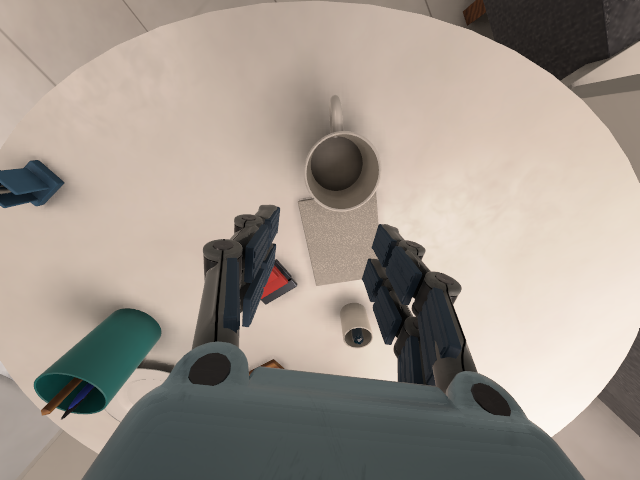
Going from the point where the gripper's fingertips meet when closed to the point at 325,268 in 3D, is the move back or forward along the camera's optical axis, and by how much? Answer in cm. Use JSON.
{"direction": "forward", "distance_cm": 24.4}

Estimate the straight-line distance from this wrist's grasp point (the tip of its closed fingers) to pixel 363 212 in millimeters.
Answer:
219

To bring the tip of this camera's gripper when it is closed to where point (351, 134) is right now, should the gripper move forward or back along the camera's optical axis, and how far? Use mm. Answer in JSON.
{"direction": "forward", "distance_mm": 78}

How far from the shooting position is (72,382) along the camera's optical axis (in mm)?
346

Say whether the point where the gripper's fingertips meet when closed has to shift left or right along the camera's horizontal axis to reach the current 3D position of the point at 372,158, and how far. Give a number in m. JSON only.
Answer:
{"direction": "right", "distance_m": 0.057}

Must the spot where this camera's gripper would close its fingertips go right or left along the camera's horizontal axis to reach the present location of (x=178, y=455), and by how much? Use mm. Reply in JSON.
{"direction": "left", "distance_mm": 24}

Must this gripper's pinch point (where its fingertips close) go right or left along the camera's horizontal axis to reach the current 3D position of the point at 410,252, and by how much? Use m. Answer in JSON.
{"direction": "right", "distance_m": 0.045}

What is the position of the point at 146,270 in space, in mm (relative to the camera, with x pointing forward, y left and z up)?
(399, 307, -54)

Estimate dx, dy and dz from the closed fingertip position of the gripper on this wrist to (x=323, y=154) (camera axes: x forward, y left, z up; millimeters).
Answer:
(166, -2, 131)

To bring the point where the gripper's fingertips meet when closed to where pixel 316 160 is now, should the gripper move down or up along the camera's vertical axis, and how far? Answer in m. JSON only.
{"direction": "up", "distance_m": 0.124}

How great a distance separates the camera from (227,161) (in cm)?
32.3

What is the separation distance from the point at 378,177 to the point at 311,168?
11.4 centimetres

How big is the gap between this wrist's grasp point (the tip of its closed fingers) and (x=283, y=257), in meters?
0.25

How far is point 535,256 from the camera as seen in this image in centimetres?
39.3

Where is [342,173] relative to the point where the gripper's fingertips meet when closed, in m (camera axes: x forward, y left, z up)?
(0.177, -0.029, 0.108)

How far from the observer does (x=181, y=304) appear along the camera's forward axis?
43.1 centimetres

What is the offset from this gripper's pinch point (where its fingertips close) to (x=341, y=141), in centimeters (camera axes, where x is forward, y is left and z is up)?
(16.0, -2.6, 14.6)

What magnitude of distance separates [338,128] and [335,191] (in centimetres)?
10.9

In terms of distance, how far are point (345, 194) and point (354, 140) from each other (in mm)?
69

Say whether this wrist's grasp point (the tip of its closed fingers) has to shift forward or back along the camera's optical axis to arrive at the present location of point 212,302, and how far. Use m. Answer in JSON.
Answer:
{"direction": "back", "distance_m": 0.081}
